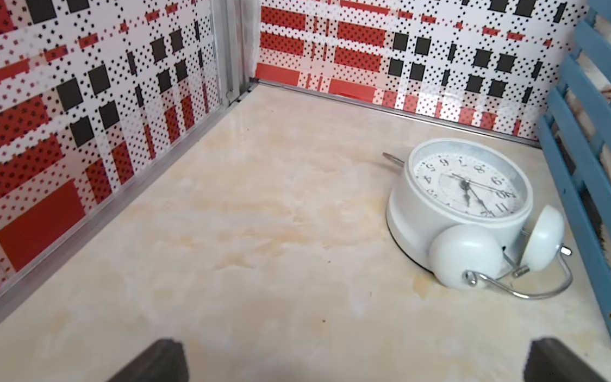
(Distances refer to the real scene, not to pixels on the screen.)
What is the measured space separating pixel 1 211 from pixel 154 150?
6.34 inches

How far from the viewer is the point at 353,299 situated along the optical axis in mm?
263

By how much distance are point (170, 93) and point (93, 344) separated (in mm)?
279

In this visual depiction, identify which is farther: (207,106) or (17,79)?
(207,106)

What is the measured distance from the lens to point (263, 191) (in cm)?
34.4

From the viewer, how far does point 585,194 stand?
31.1 cm

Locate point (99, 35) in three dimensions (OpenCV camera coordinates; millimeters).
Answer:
(-177, -129, 334)

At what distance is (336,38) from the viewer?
495mm

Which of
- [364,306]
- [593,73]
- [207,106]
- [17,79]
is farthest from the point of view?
[207,106]

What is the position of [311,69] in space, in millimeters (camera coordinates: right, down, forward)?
(11, -169, 530)

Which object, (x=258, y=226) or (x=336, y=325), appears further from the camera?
(x=258, y=226)

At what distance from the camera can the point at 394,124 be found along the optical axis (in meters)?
0.43

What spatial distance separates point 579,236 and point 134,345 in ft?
1.14

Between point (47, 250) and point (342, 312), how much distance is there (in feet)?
0.86

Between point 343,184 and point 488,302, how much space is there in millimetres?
157

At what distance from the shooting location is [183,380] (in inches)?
4.22

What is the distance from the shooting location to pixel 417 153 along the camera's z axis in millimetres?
300

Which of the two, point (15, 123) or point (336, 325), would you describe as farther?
point (15, 123)

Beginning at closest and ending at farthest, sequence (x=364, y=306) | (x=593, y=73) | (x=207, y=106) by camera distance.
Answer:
(x=364, y=306), (x=593, y=73), (x=207, y=106)

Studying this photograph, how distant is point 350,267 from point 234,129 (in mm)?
214

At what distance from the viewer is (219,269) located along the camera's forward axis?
28.2cm

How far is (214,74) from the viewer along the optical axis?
52.0 cm

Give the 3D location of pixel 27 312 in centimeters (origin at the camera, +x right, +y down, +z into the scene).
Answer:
(-17.0, 6.9, 25.9)
